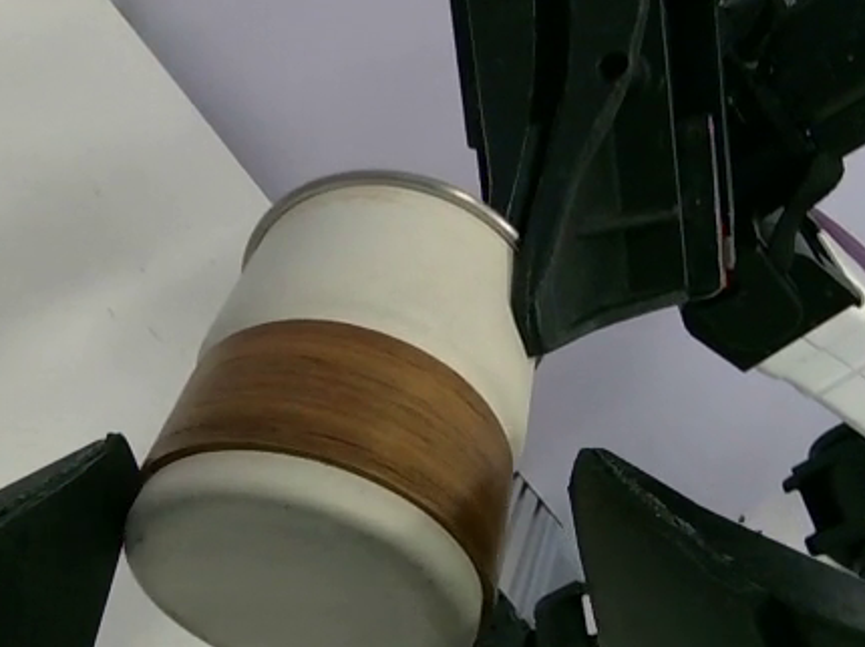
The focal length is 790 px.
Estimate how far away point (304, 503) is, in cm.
12.1
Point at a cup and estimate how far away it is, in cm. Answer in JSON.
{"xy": [314, 531], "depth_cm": 12.5}
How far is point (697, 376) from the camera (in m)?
0.82
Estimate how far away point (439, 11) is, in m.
0.76
